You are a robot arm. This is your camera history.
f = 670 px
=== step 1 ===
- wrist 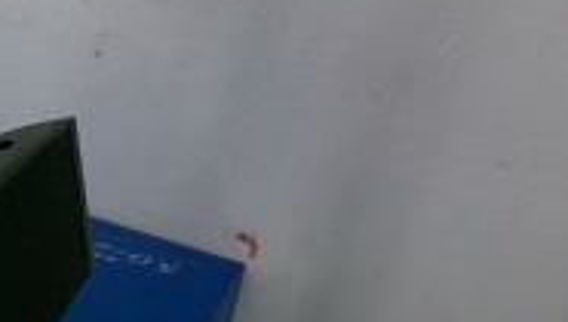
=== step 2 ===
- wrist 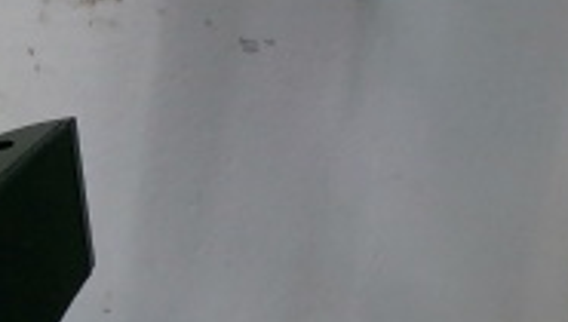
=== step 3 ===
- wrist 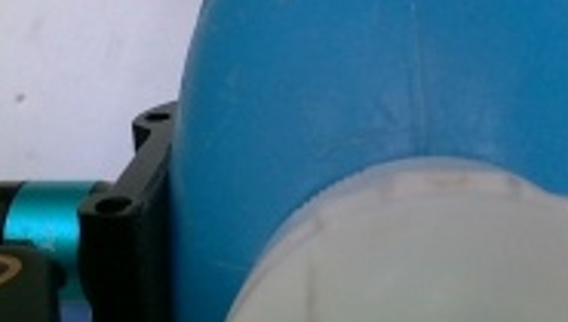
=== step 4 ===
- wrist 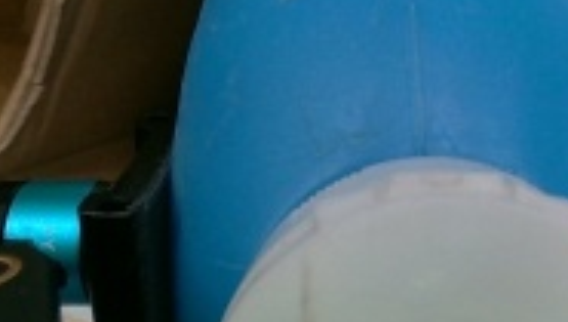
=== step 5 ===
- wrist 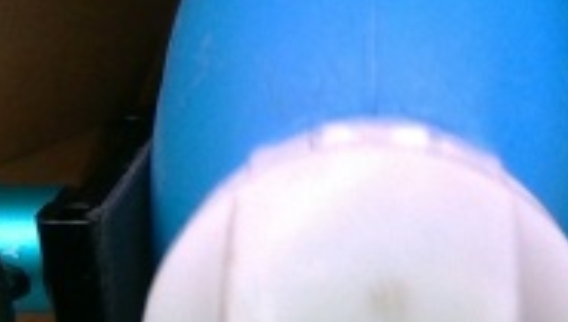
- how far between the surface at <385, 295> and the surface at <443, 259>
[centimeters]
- Roughly 0.7 centimetres.
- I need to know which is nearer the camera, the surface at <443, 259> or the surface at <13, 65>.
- The surface at <443, 259>.
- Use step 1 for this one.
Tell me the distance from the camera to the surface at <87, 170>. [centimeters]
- Roughly 26.7 centimetres.
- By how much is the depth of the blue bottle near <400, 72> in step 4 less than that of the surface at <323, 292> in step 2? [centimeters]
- 23.7 centimetres.
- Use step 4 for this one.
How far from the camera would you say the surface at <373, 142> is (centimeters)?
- Roughly 7.8 centimetres.
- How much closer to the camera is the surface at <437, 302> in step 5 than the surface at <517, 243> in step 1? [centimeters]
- 18.6 centimetres.
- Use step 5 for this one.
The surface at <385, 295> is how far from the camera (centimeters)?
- Roughly 6.1 centimetres.
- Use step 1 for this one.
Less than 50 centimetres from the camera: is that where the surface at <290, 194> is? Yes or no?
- Yes.
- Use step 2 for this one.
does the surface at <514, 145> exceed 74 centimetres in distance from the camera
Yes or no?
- No.
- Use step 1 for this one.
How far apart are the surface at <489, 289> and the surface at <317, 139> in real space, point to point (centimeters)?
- Roughly 8.7 centimetres.
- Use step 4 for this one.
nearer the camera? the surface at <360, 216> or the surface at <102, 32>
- The surface at <360, 216>.
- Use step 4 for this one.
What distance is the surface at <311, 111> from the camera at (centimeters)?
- Roughly 8.1 centimetres.
